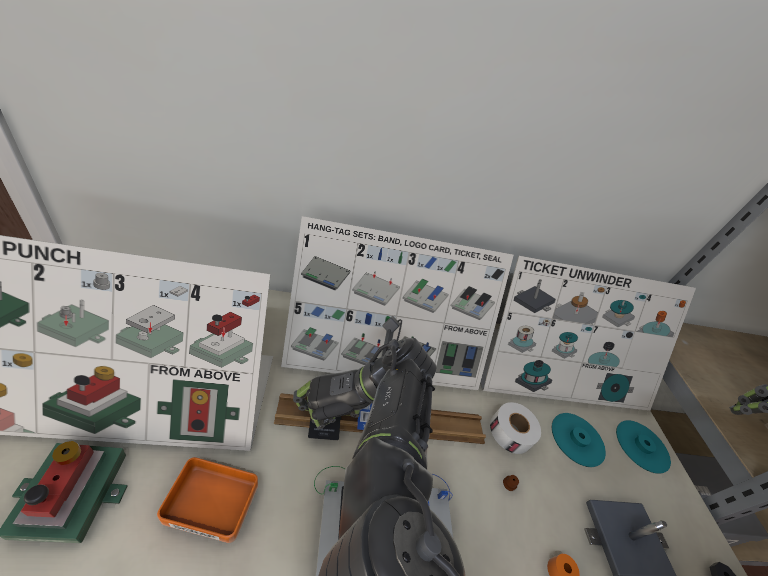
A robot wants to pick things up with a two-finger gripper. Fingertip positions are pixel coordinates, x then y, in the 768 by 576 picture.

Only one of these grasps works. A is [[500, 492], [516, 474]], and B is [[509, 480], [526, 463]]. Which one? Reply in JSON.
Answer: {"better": "A", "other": "finger_hits_object"}

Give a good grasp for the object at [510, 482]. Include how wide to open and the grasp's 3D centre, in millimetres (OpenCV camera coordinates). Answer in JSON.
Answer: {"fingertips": [[500, 493], [518, 474]], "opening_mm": 58, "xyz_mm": [226, 353, 655]}

